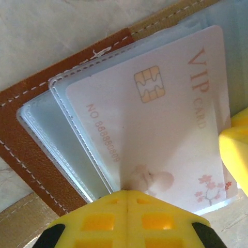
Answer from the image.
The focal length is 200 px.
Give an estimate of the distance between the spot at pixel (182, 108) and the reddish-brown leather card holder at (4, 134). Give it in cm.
about 6.4 cm
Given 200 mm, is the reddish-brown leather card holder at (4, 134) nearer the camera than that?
yes
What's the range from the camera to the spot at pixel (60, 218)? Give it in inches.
about 2.6 in
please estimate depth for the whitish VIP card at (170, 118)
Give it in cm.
about 7.5 cm
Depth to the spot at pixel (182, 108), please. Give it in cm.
about 7.4 cm
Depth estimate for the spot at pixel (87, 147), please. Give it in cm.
about 7.6 cm
